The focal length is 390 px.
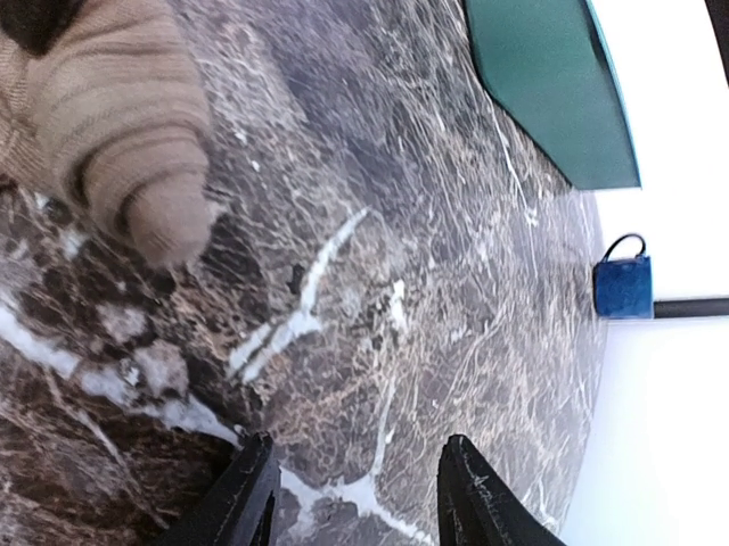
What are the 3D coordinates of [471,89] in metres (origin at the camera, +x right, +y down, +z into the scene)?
(0.070, -0.110, 0.209)

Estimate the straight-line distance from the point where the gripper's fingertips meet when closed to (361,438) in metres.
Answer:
0.03

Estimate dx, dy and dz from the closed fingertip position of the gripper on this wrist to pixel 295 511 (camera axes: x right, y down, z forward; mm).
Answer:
(-17, 19, 7)

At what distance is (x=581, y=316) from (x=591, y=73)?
0.995 feet

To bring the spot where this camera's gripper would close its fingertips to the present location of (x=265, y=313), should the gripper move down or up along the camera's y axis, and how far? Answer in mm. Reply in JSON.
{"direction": "up", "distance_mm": 41}

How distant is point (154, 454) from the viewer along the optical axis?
7.4cm

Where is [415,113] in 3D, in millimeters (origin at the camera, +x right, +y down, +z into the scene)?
(27, -70, 159)

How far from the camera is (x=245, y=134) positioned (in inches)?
3.86

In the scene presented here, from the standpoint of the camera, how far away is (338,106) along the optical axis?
125mm

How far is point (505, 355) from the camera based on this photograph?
212mm

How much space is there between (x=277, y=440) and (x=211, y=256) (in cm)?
5.2

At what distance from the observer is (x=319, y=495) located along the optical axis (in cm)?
10.8

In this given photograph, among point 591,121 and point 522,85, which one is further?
point 591,121

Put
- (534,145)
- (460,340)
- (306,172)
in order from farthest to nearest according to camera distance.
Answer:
(534,145) → (460,340) → (306,172)

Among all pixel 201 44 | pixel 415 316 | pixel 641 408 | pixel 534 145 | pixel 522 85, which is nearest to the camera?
pixel 201 44

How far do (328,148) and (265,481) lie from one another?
3.84 inches

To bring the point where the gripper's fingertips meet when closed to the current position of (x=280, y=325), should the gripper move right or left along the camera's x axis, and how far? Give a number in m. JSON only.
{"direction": "left", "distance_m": 0.020}

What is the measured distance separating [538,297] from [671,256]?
537mm

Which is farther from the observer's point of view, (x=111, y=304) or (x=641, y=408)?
(x=641, y=408)

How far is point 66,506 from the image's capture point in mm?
57

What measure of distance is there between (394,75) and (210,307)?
123mm

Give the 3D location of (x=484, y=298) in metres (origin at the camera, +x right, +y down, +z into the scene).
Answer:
(0.068, 0.013, 0.195)

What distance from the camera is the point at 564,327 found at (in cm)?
32.8

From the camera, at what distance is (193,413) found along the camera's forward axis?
0.08m

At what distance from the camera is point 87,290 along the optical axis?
0.221 feet

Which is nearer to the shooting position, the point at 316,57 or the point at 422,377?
the point at 316,57

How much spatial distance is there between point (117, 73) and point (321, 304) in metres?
0.08
